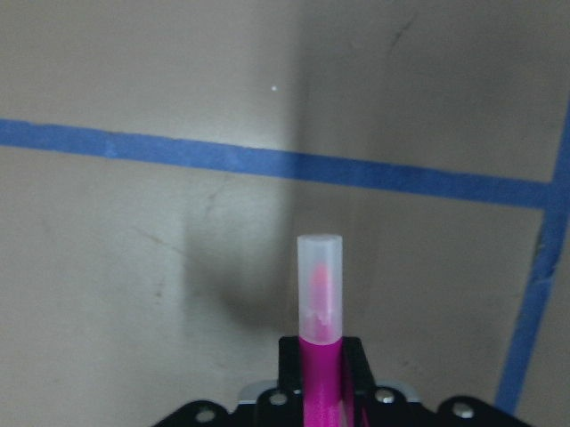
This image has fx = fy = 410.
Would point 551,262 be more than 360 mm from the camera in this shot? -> no
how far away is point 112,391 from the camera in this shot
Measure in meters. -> 0.171 m
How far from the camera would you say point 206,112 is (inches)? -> 6.0 in
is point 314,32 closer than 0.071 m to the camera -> no
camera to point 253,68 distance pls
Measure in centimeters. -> 14.9 cm
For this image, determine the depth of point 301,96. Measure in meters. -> 0.151 m
